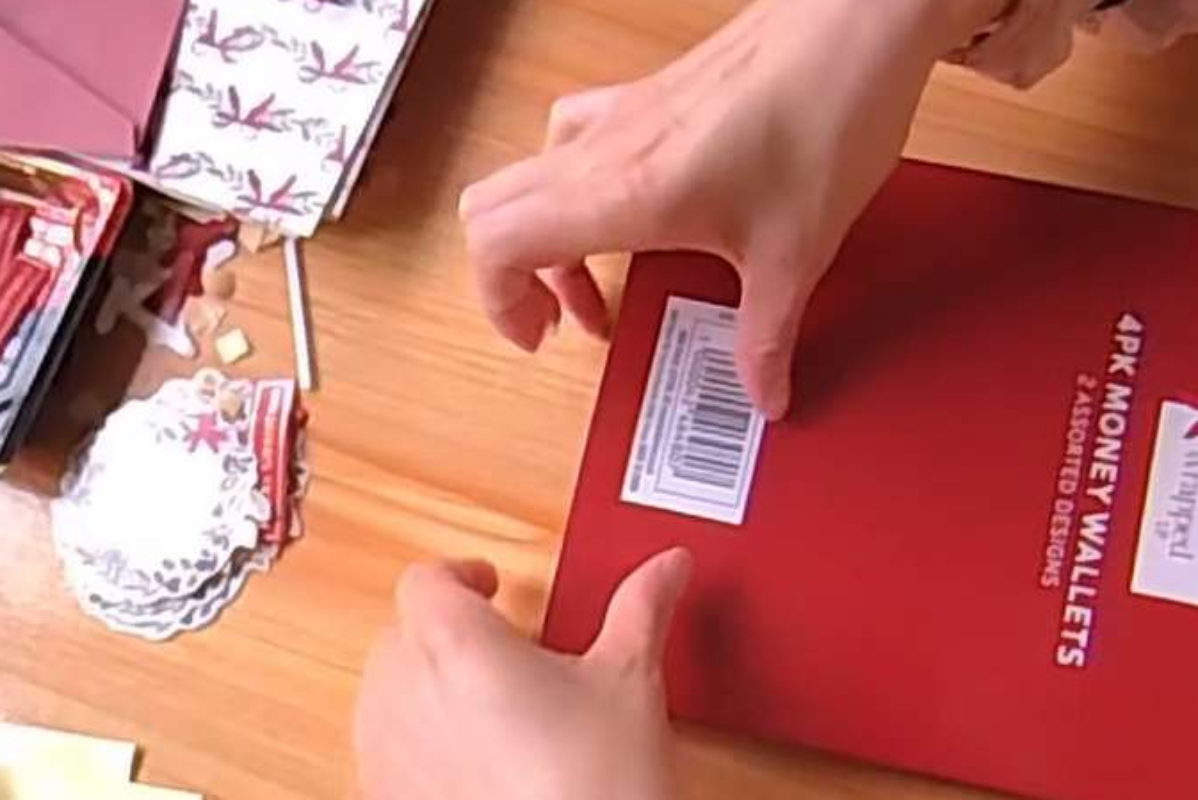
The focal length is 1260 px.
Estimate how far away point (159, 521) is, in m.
0.43
